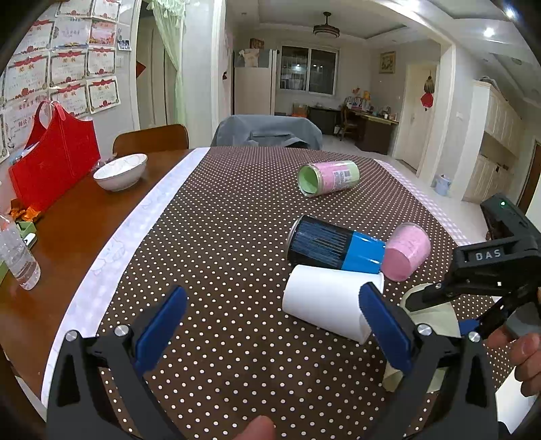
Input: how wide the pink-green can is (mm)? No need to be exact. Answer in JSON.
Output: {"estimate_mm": 66}
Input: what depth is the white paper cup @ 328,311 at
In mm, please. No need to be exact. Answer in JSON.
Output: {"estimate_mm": 172}
